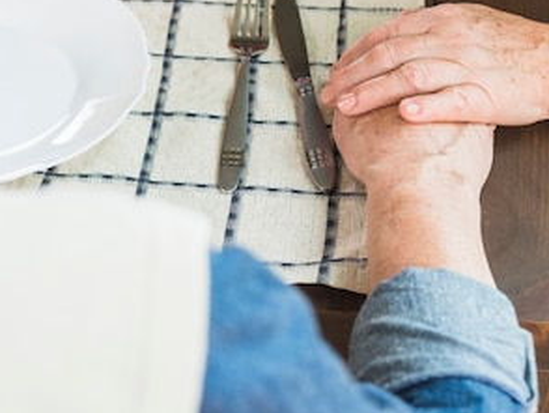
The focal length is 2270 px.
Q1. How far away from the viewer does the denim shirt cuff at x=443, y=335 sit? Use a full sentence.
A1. From where the picture was taken, the denim shirt cuff at x=443, y=335 is about 144.4 cm away.

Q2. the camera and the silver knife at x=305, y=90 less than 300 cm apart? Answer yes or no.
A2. Yes.

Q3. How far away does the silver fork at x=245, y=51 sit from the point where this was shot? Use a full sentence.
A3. The estimated depth of the silver fork at x=245, y=51 from the camera is 173.7 cm.

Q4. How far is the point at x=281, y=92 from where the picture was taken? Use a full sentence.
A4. The camera is separated from the point at x=281, y=92 by 170.1 cm.

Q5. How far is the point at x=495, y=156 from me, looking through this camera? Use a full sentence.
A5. The point at x=495, y=156 sits 163.7 cm from the camera.

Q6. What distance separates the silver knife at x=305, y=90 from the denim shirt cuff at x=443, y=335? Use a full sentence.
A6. The distance of the silver knife at x=305, y=90 from the denim shirt cuff at x=443, y=335 is about 29.4 cm.

